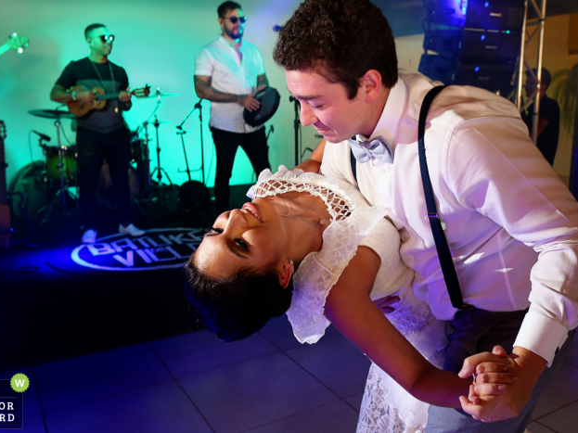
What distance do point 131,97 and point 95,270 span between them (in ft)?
6.49

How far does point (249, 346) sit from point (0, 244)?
2799mm

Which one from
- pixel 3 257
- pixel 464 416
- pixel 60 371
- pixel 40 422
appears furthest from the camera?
pixel 3 257

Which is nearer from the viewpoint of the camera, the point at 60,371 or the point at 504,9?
the point at 60,371

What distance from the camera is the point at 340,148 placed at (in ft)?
5.12

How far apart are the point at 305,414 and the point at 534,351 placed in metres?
1.57

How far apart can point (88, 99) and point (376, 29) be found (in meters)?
4.11

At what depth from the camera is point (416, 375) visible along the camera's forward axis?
1.08m

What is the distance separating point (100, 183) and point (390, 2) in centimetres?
390

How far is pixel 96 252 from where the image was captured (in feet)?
14.7

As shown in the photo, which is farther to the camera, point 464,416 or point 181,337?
point 181,337

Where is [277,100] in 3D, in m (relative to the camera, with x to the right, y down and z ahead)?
(-0.12, -1.26, 5.18)

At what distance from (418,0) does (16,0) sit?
14.6 ft

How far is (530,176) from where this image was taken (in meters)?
0.99

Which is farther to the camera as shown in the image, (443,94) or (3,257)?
(3,257)

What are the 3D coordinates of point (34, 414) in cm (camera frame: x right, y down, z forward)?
(-125, 97, 233)

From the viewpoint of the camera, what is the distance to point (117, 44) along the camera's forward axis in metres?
5.36

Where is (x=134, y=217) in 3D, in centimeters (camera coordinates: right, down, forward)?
(-171, 1, 528)

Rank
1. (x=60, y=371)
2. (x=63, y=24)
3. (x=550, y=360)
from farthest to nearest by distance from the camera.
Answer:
(x=63, y=24)
(x=60, y=371)
(x=550, y=360)

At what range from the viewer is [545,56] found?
821 cm

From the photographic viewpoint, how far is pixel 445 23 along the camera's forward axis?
4.87 meters

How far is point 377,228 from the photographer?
1.31m

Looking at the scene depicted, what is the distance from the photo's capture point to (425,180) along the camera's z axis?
1.11 m
